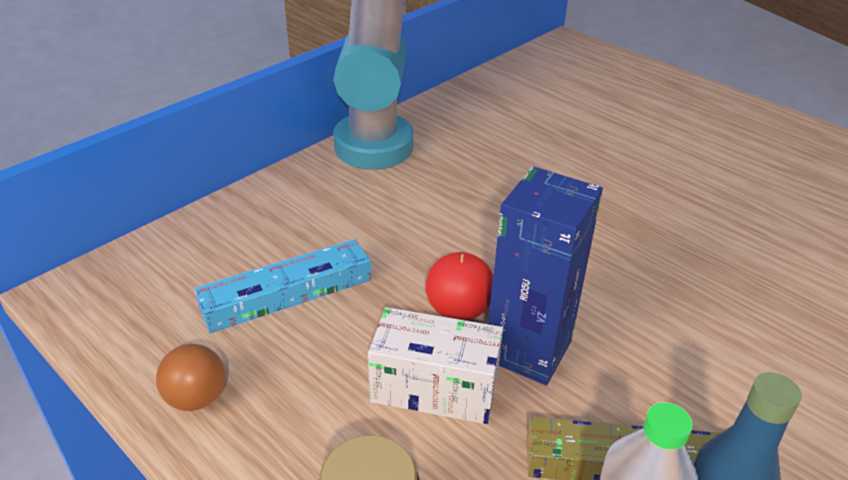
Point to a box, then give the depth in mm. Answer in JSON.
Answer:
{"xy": [434, 364], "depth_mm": 715}

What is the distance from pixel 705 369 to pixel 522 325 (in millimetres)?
220

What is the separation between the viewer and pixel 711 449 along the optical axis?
55.0cm

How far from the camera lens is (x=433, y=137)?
1179 mm

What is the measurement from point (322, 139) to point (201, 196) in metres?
0.219

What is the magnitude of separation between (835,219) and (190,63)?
8.556 feet

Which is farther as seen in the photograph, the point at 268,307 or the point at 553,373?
the point at 268,307

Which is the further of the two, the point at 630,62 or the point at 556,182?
the point at 630,62

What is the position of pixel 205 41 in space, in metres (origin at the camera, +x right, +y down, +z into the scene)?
(-0.934, -0.848, 3.204)

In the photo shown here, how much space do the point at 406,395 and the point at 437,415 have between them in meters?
0.039

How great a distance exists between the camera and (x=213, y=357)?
2.440ft

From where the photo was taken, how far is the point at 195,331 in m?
0.846

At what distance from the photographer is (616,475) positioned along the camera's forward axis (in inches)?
21.28

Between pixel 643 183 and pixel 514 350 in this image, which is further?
pixel 643 183

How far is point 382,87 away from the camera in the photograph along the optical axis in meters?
1.027

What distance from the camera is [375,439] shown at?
2.034ft

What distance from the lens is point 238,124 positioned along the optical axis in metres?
1.035

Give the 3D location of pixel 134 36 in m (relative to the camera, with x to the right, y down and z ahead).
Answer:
(-1.247, -0.877, 3.230)
